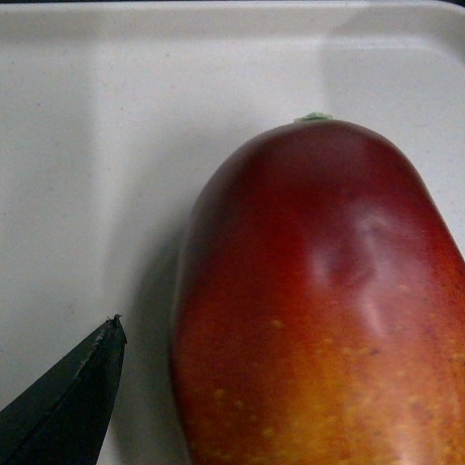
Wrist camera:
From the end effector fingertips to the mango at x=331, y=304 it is 4 centimetres.
